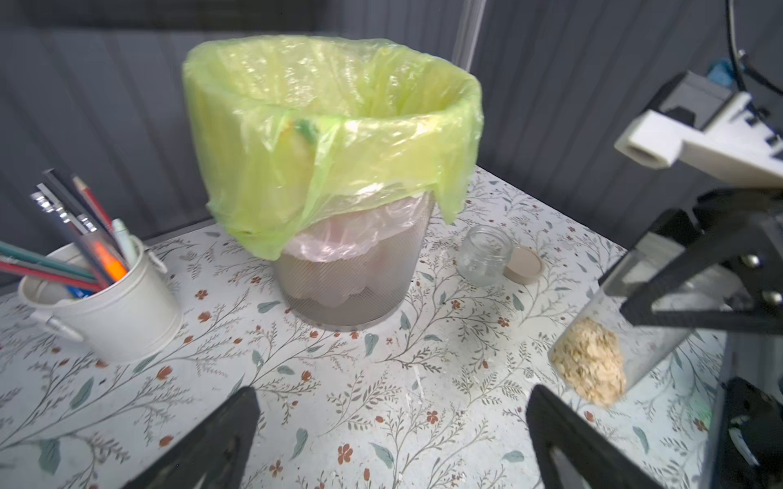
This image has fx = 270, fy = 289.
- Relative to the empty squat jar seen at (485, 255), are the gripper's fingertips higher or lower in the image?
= lower
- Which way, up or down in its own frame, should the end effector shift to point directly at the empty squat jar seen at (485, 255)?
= down
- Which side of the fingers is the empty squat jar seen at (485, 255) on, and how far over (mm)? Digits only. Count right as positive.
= 148
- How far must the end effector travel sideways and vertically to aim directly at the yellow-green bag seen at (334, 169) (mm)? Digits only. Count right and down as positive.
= -38, -46
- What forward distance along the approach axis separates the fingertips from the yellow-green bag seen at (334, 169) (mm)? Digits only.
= 125
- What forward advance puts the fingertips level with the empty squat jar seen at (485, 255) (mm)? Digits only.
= 315
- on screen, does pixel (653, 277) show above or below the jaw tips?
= above
